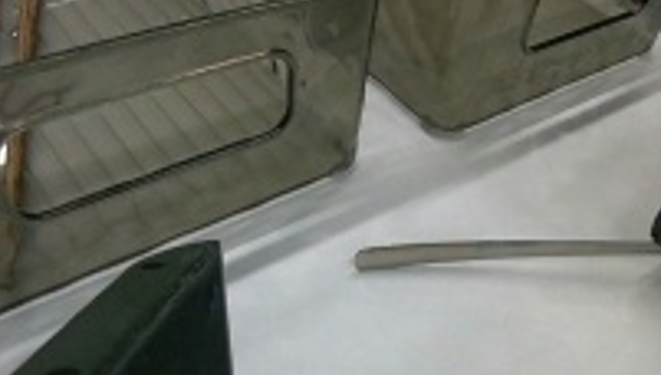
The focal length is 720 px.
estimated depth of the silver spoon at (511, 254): 24.3 cm
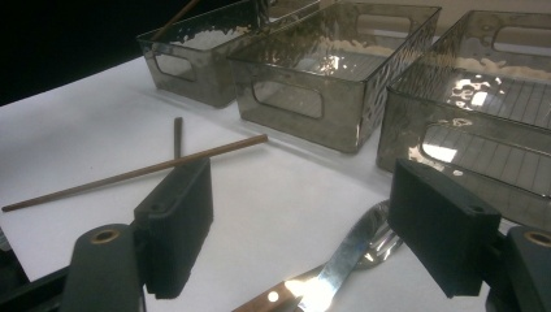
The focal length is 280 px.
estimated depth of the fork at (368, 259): 18.7 cm
